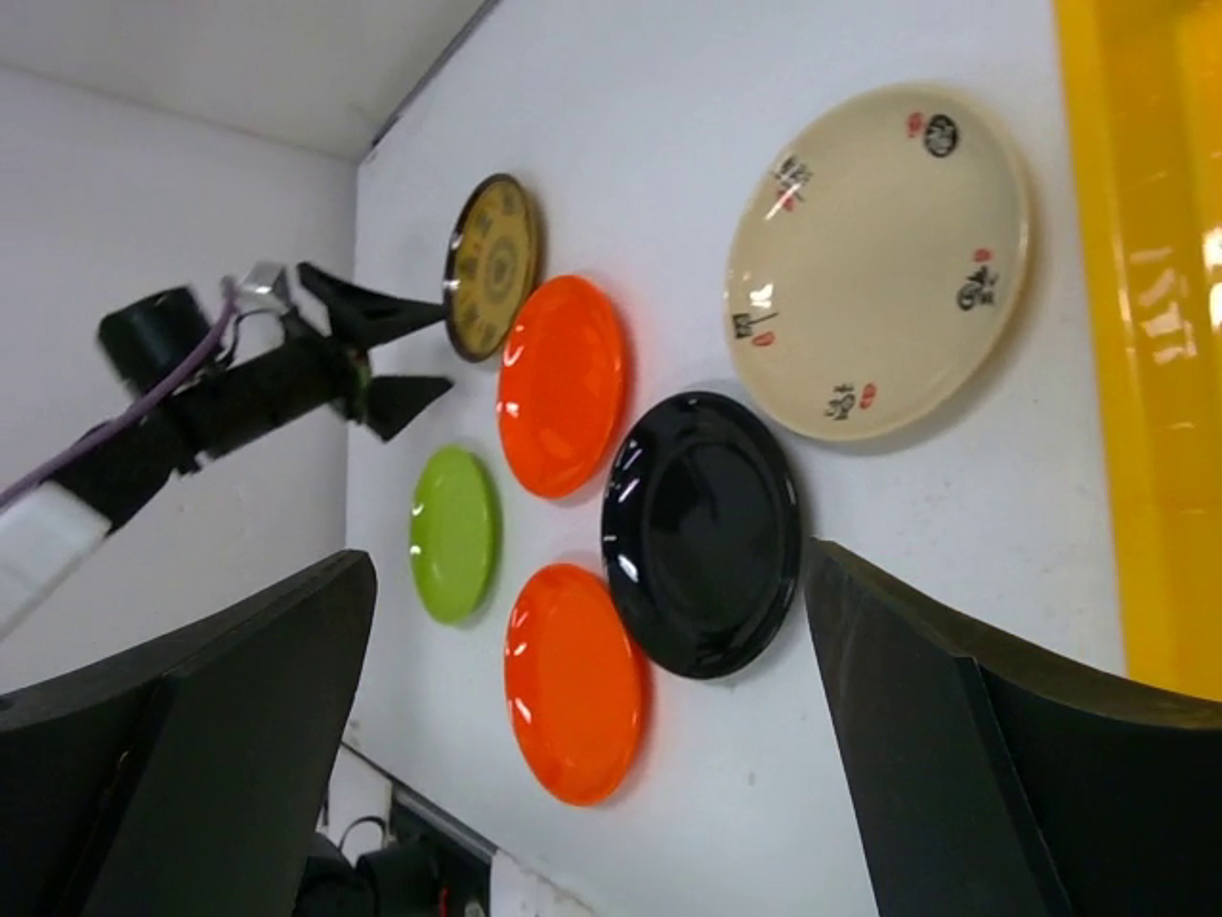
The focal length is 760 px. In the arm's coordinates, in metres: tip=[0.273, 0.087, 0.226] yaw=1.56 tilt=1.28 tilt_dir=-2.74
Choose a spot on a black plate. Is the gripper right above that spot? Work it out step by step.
Black plate: pixel (701, 516)
Going straight down, the gripper lands at: (1056, 580)
Gap right in the image ~ -0.172 m
Gap up in the image ~ 0.041 m
Image right, in the arm's axes = (cos(yaw), sin(yaw)) = (cos(1.56), sin(1.56)) = (0.011, 1.000)
Image up, in the arm's axes = (-sin(yaw), cos(yaw)) = (-1.000, 0.011)
Move = gap right * image right + gap up * image up = -0.172 * (0.011, 1.000) + 0.041 * (-1.000, 0.011) = (-0.043, -0.172) m
Goal = tip + move = (0.273, 0.087) + (-0.043, -0.172) = (0.230, -0.085) m
Length of the move = sqrt((-0.043)**2 + (-0.172)**2) = 0.177 m
Lined up (within 0.02 m)? 0.177 >= 0.02, so no
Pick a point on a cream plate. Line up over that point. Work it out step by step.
Cream plate: pixel (875, 272)
Going straight down, the gripper lands at: (1056, 580)
Gap right in the image ~ -0.056 m
Gap up in the image ~ 0.136 m
Image right, in the arm's axes = (cos(yaw), sin(yaw)) = (cos(1.56), sin(1.56)) = (0.011, 1.000)
Image up, in the arm's axes = (-sin(yaw), cos(yaw)) = (-1.000, 0.011)
Move = gap right * image right + gap up * image up = -0.056 * (0.011, 1.000) + 0.136 * (-1.000, 0.011) = (-0.137, -0.055) m
Goal = tip + move = (0.273, 0.087) + (-0.137, -0.055) = (0.136, 0.032) m
Length of the move = sqrt((-0.137)**2 + (-0.055)**2) = 0.148 m
Lined up to begin with (within 0.02 m)? 0.148 >= 0.02, so no
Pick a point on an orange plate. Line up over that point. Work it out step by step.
Orange plate: pixel (575, 669)
Going straight down, the gripper lands at: (1056, 580)
Gap right in the image ~ -0.299 m
Gap up in the image ~ -0.045 m
Image right, in the arm's axes = (cos(yaw), sin(yaw)) = (cos(1.56), sin(1.56)) = (0.011, 1.000)
Image up, in the arm's axes = (-sin(yaw), cos(yaw)) = (-1.000, 0.011)
Move = gap right * image right + gap up * image up = -0.299 * (0.011, 1.000) + (-0.045) * (-1.000, 0.011) = (0.042, -0.299) m
Goal = tip + move = (0.273, 0.087) + (0.042, -0.299) = (0.315, -0.212) m
Length of the move = sqrt(0.042**2 + (-0.299)**2) = 0.302 m
Lined up to begin with (within 0.02 m)? 0.302 >= 0.02, so no
